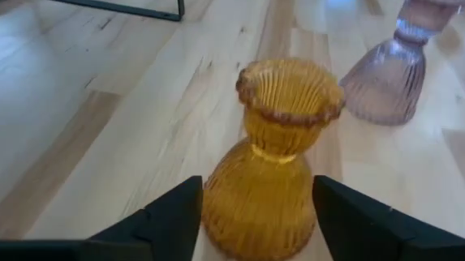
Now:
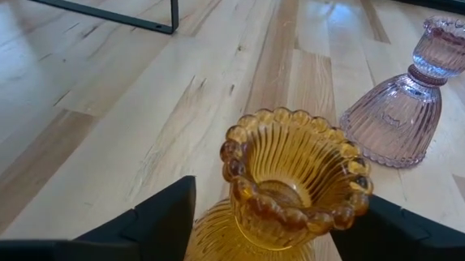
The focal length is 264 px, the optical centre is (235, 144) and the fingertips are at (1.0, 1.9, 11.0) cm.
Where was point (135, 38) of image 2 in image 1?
[147, 27]
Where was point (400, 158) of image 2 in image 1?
[391, 116]
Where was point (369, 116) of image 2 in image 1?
[362, 81]
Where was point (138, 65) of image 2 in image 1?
[152, 50]
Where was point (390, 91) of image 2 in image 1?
[379, 57]
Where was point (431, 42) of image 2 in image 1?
[410, 6]
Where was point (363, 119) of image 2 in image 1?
[356, 85]
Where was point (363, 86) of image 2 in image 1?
[357, 57]
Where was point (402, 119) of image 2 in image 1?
[391, 81]
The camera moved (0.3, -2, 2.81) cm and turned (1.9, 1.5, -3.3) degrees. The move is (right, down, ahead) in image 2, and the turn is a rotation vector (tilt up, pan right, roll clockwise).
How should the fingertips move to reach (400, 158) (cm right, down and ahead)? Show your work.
Match in image 1: (391, 116)
Lens distortion: small
With the camera's turn undone = (391, 116) rotated by (-1.9, -1.5, 3.3) degrees = (383, 134)
Shift in y = 134 - 158 = -24 px
Pixels from centre = 134 - 144 = -10 px
Depth = (focal length * move down - pixels from centre * move ahead) / shift = (264 * (-2) - (-10) * 2.81) / (-24) = (-528 - (-28.1)) / (-24) = -499.9 / (-24) = 20.8 cm
Right of the camera ≈ 13.2 cm
Down from the camera ≈ 1.1 cm
Offset = (right, down, depth) - fingertips = (13.2, 1.1, 20.8) - (1.0, 1.9, 11.0) = (12.2, -0.8, 9.8) cm
Between the fingers? no
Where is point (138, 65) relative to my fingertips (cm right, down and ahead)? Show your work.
Match in image 1: (152, 50)
Lens distortion: small
With the camera's turn undone = (152, 50) rotated by (-1.9, -1.5, 3.3) degrees = (151, 54)
Shift in x = 151 - 138 = 13 px
Pixels from centre = 151 - 235 = -84 px
Depth = (focal length * move right - pixels from centre * move ahead) / shift = (264 * 0.3 - (-84) * 2.81) / 13 = (79.2 - (-236.04)) / 13 = 315.24 / 13 = 24.2 cm
Right of the camera = (x - centre x) * depth / focal length = (138 - 235) * 24.2 / 264 = -8.9 cm
Down from the camera = (y - centre y) * depth / focal length = (65 - 144) * 24.2 / 264 = -7.2 cm
Offset = (right, down, depth) - fingertips = (-8.9, -7.2, 24.2) - (1.0, 1.9, 11.0) = (-9.9, -9.1, 13.2) cm
Between the fingers? no
